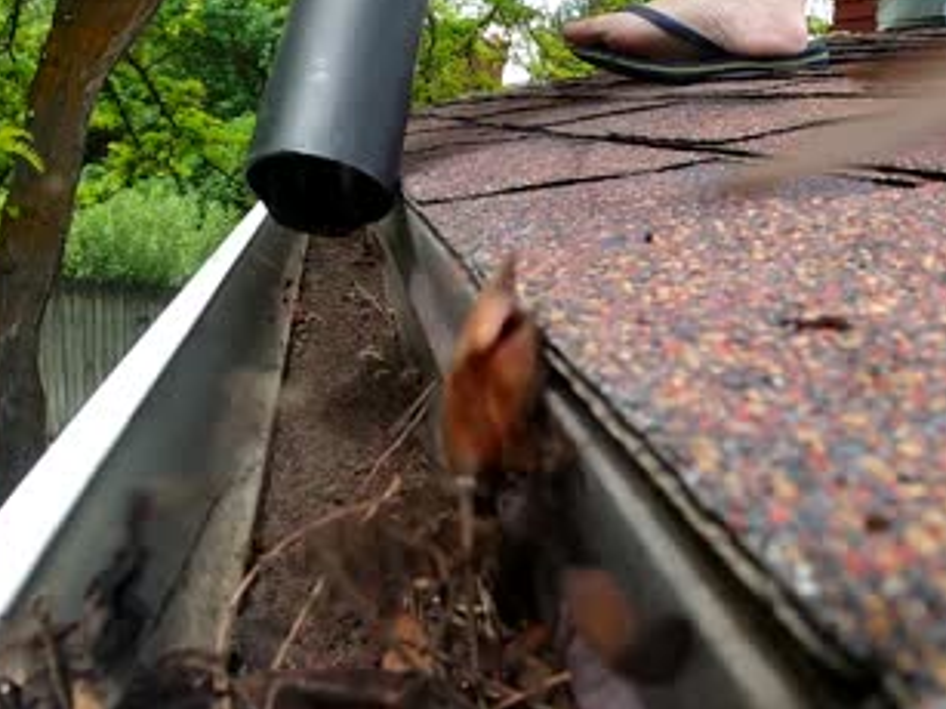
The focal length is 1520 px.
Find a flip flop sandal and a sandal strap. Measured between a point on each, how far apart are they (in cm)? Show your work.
Flip flop sandal: at (704, 57), depth ≈ 153.6 cm
Sandal strap: at (679, 32), depth ≈ 153.7 cm
Difference in the image plane ≈ 3.5 cm
Depth difference = 153.7 − 153.6 = 0.1 cm
Total distance = √(difference in the image plane² + depth difference²) = √(3.5² + 0.1²) = 3.5 cm
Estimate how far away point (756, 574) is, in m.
0.619
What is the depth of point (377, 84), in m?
1.104
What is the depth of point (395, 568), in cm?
75.2
